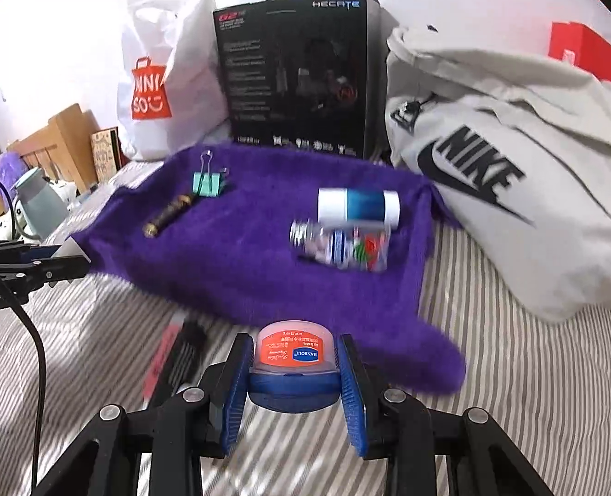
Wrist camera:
- deeper object, the spot at (519, 242) vs the spot at (410, 108): The spot at (410, 108).
- depth reading for the spot at (241, 375): 8.4 cm.
- depth of the spot at (328, 273): 23.4 cm.
- distance the spot at (461, 130) to the spot at (328, 273): 18.6 cm.
- the spot at (77, 115) z-depth: 59.8 cm.
- the spot at (313, 216) vs the spot at (461, 130) depth delta: 6.6 cm.
